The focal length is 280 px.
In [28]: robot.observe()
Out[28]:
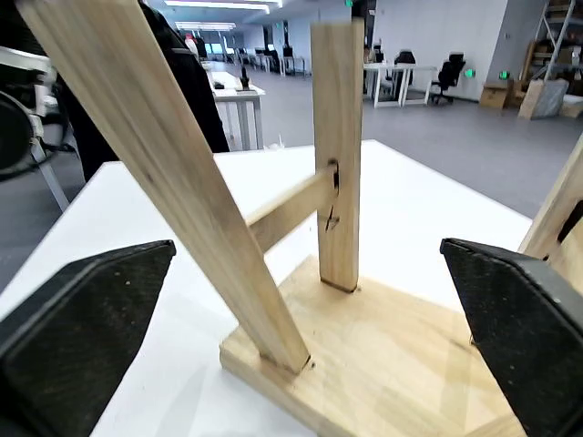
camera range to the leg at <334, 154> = 20.3 cm
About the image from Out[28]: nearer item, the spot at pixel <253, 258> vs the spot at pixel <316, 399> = the spot at pixel <253, 258>
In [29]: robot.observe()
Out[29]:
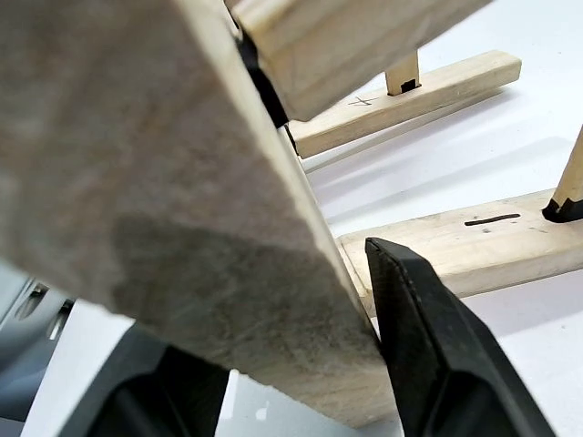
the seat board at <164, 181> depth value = 3.6 cm
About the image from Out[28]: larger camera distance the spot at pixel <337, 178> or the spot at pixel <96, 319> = the spot at pixel <337, 178>
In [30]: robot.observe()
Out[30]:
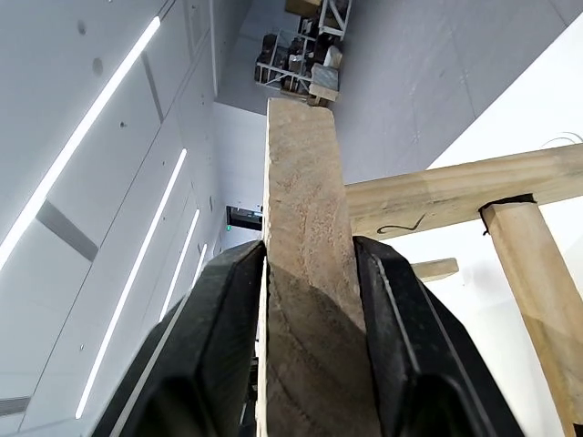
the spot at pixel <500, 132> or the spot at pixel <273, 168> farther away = the spot at pixel <500, 132>
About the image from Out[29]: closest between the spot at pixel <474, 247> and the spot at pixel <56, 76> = the spot at pixel <56, 76>
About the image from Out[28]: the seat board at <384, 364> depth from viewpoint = 20.5 cm
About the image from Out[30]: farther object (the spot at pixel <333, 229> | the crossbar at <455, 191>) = the crossbar at <455, 191>
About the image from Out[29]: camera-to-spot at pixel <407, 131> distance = 21.8 cm
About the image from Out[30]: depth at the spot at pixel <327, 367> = 7.3 cm
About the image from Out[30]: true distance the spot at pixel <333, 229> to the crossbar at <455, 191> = 8.0 cm
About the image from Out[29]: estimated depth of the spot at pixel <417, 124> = 22.0 cm
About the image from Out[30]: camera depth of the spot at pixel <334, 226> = 9.5 cm
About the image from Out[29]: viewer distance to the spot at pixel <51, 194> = 3.3 cm
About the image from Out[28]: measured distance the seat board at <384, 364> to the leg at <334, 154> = 15.9 cm
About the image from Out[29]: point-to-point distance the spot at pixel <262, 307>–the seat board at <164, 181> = 3.0 cm
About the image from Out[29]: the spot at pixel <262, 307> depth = 5.4 cm
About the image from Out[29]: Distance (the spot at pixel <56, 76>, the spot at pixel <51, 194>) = 1.4 cm
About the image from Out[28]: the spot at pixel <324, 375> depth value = 19.8 cm
